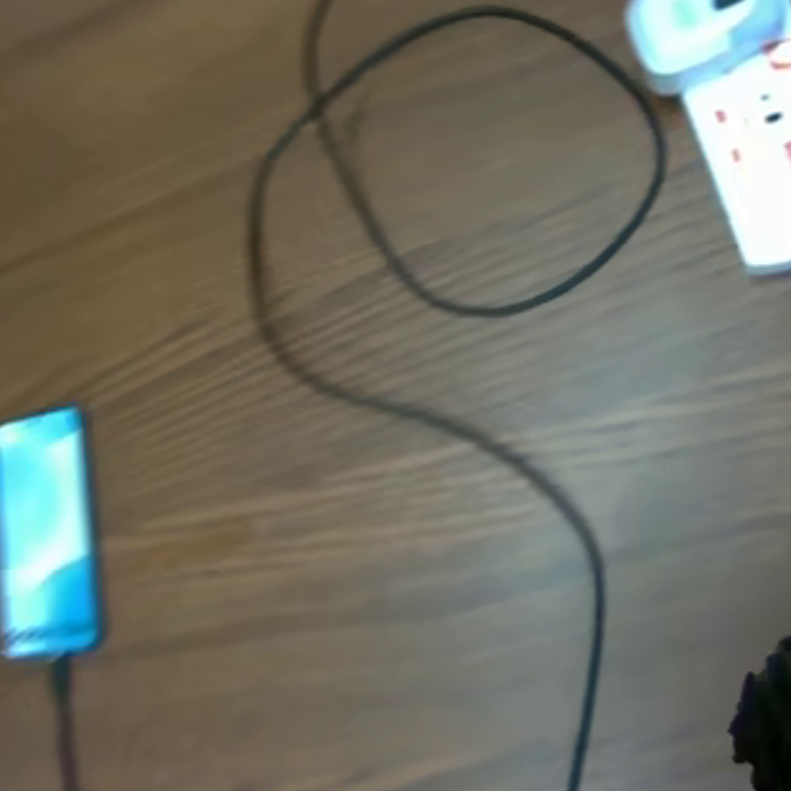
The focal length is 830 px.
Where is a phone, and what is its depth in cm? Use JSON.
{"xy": [52, 621], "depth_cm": 53.3}
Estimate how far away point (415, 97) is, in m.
0.506
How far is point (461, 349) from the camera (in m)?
0.472
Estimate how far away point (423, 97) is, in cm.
50.3
